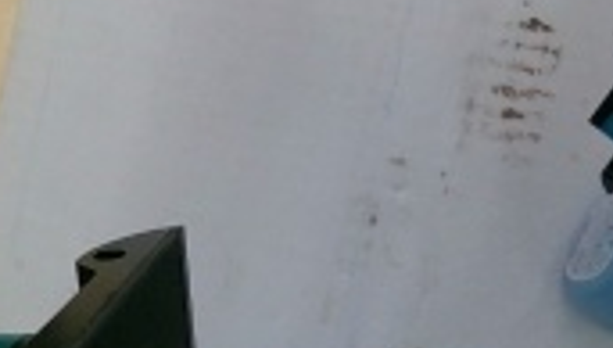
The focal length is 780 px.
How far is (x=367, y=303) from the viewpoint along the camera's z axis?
38.9 centimetres

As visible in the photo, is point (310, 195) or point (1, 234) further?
point (1, 234)

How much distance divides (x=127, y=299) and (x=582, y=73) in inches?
13.17

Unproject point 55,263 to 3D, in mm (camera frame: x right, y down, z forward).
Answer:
(-131, 48, 425)

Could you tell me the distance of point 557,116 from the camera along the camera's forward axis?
1.241 feet

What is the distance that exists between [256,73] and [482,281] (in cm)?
15.6

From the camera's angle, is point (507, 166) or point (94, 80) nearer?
point (507, 166)

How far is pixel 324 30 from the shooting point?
407mm

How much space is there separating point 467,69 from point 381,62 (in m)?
0.043

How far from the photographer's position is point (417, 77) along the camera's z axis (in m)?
0.395

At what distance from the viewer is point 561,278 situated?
14.55 inches

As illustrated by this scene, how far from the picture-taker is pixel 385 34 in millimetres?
400

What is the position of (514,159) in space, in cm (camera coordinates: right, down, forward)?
(10.3, -0.7, 38.1)

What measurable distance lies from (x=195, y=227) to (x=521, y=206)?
0.167 m

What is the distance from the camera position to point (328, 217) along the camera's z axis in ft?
1.304

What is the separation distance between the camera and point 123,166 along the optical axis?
422 millimetres

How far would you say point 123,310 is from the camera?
88 millimetres

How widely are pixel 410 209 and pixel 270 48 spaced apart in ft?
0.359

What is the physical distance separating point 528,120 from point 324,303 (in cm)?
13.7

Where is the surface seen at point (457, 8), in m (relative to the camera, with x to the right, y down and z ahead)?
(0.076, -0.082, 0.394)

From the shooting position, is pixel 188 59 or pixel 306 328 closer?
pixel 306 328
